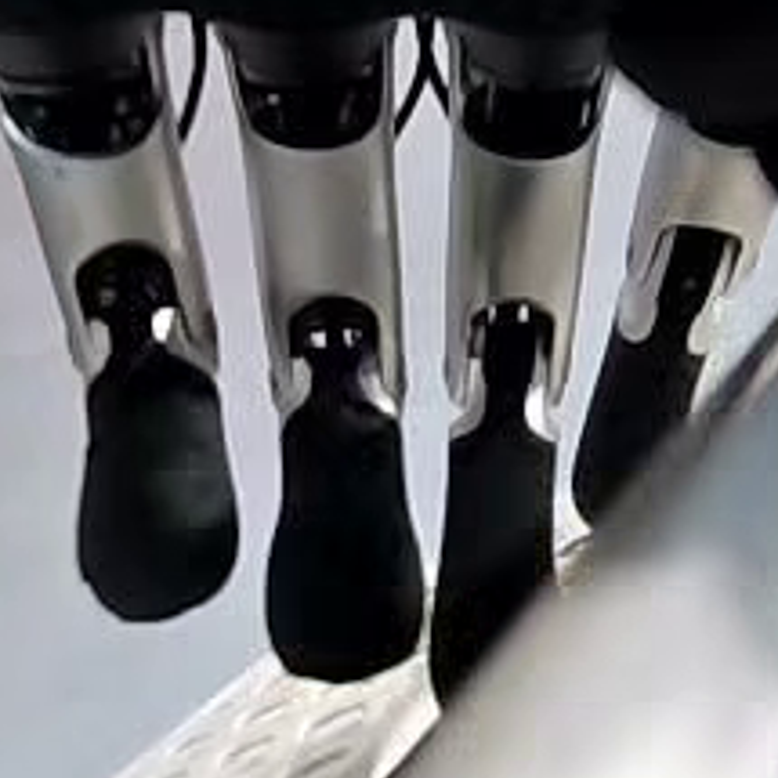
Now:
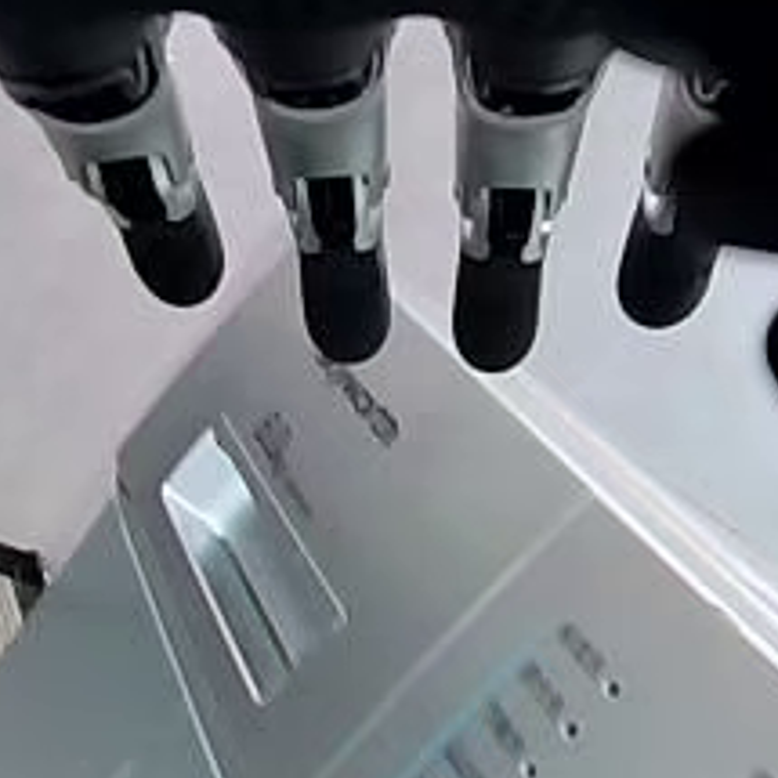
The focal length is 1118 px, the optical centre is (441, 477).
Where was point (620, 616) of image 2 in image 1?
out of view
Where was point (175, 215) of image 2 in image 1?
on the gripper
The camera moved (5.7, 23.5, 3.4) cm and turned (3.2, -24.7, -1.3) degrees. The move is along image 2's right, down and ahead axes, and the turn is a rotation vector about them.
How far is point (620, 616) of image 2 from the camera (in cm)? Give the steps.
In image 1: out of view, so can't triangulate
Depth ≈ 26.6 cm
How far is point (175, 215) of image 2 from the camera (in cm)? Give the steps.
In image 1: it moves with the camera, so can't triangulate
Depth ≈ 15.0 cm
